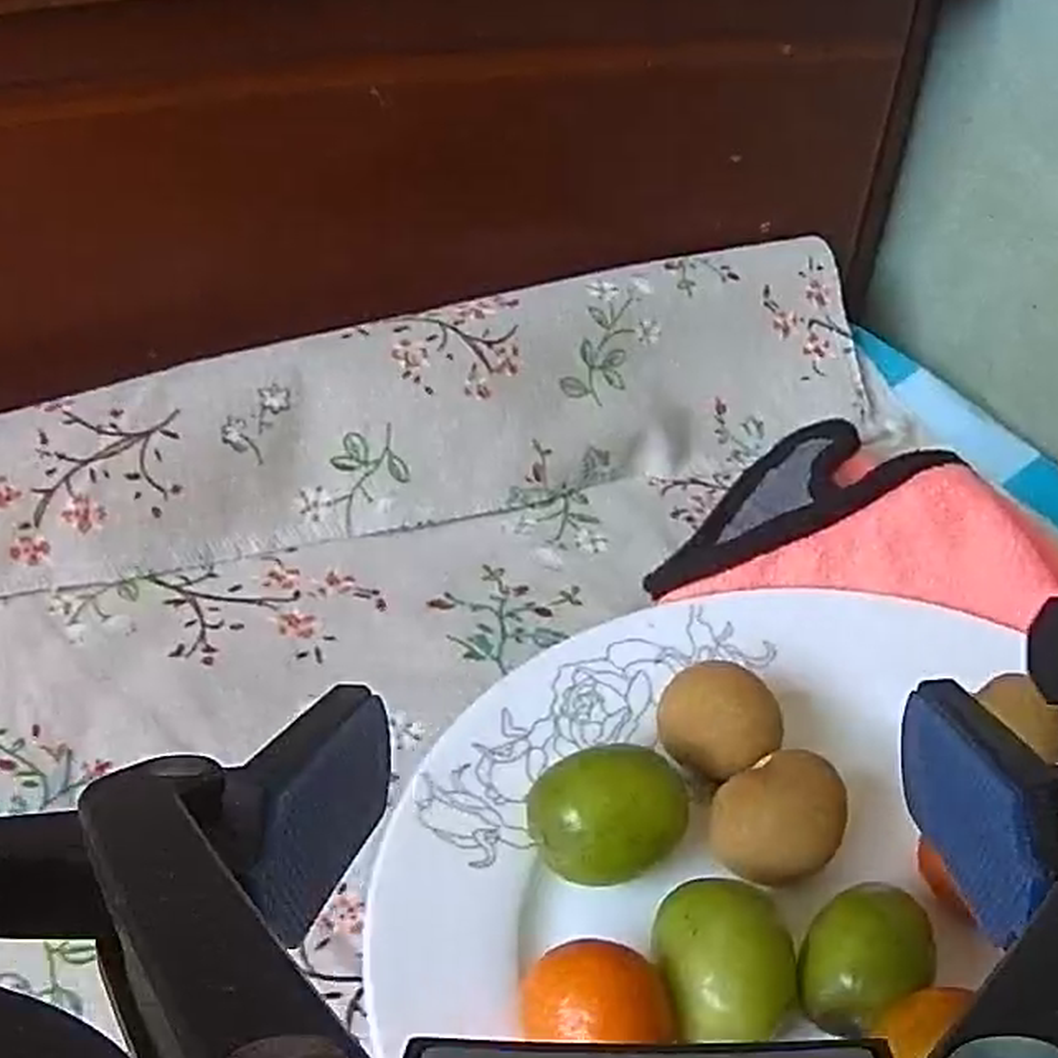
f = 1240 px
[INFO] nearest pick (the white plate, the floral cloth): The white plate.
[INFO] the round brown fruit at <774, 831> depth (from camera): 0.244 metres.
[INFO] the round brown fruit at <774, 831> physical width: 0.030 metres.
